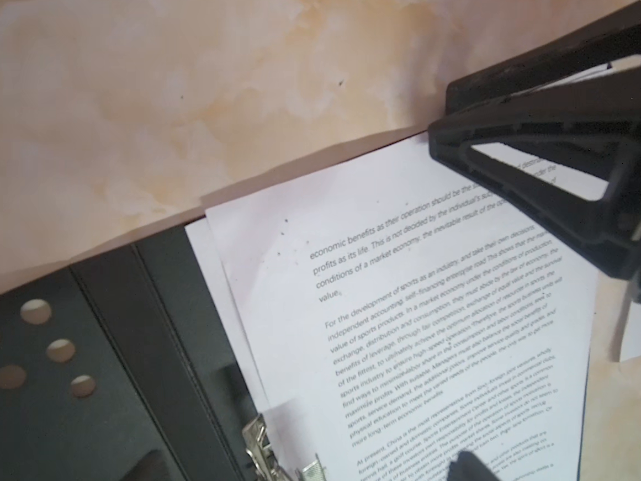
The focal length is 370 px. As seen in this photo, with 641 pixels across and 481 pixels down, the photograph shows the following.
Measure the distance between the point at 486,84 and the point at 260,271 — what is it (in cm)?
10.8

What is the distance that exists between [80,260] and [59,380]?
0.04 metres

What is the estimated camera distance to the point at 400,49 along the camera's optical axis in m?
0.15

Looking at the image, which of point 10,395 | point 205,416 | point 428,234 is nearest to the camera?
point 10,395

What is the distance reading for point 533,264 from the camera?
8.23 inches

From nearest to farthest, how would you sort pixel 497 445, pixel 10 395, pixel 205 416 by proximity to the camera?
1. pixel 10 395
2. pixel 205 416
3. pixel 497 445

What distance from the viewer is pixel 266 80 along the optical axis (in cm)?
13.0

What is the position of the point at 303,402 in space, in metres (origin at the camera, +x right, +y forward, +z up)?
(-0.008, 0.167, -0.070)

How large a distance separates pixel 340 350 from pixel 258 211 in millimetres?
73

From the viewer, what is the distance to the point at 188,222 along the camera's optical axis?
5.11 inches

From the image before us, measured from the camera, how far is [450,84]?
0.501ft

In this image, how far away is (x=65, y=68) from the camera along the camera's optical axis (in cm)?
10.6

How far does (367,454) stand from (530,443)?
0.455ft

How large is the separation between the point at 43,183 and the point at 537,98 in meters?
0.15

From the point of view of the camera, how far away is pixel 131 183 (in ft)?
0.39

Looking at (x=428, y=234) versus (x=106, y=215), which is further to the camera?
(x=428, y=234)

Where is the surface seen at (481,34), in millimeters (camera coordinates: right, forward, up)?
(66, 160, 79)

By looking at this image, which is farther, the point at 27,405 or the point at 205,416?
the point at 205,416

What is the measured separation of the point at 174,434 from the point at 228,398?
2.4cm

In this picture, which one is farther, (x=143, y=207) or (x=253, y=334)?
(x=253, y=334)

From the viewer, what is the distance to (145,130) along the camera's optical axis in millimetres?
118

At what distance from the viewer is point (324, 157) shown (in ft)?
0.48

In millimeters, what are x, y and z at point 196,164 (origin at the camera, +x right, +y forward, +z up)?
(-43, 127, 24)
